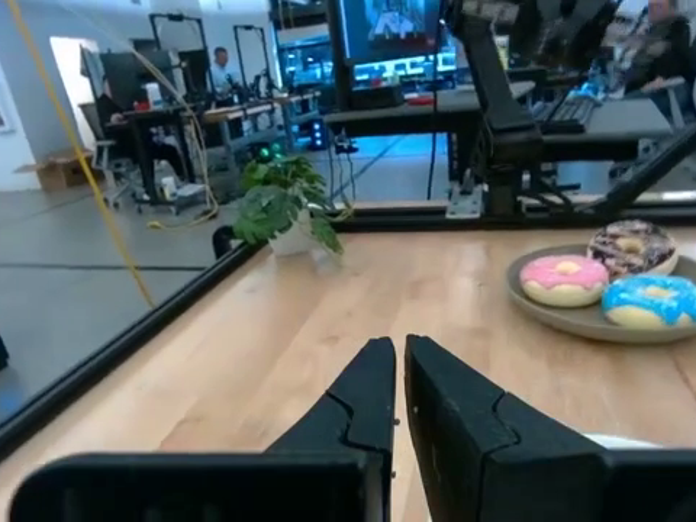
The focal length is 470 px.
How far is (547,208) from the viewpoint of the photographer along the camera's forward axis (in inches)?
27.55

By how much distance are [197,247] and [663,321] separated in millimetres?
3295

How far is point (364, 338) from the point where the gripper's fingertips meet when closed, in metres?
0.35

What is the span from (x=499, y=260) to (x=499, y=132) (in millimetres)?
184

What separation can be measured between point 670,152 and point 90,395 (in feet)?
2.43

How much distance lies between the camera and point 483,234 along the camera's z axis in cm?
68.3

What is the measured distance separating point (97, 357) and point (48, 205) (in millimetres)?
5618

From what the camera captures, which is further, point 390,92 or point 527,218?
point 390,92

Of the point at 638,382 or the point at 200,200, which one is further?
the point at 200,200

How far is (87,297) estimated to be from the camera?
274.0 centimetres

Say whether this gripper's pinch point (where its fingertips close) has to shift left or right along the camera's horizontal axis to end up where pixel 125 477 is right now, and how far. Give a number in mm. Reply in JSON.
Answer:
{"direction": "left", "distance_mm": 28}

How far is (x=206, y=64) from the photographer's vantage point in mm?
4419

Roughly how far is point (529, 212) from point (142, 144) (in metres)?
3.91

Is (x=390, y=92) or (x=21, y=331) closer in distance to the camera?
(x=390, y=92)

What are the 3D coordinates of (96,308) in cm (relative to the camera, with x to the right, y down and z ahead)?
(-139.6, 26.1, 259.5)

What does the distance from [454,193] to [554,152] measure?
347mm

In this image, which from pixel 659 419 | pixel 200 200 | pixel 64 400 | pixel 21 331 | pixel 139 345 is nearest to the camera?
pixel 659 419

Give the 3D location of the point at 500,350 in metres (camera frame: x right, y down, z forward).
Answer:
(0.135, 0.079, 0.413)

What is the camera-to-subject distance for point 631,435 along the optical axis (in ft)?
1.00

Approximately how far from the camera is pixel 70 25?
451.2 centimetres

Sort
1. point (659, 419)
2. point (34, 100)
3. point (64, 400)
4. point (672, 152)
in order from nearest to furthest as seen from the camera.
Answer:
point (659, 419) → point (64, 400) → point (672, 152) → point (34, 100)

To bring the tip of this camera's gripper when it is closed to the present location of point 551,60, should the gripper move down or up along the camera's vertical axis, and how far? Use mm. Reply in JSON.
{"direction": "up", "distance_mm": 183}

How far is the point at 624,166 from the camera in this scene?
3.241ft

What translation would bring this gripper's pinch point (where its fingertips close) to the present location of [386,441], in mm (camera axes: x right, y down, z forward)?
(-6, 4, -48)

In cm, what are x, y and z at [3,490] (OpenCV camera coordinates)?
(-24.2, 16.2, 32.6)

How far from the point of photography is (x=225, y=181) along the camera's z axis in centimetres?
442.6

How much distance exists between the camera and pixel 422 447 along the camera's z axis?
0.290 feet
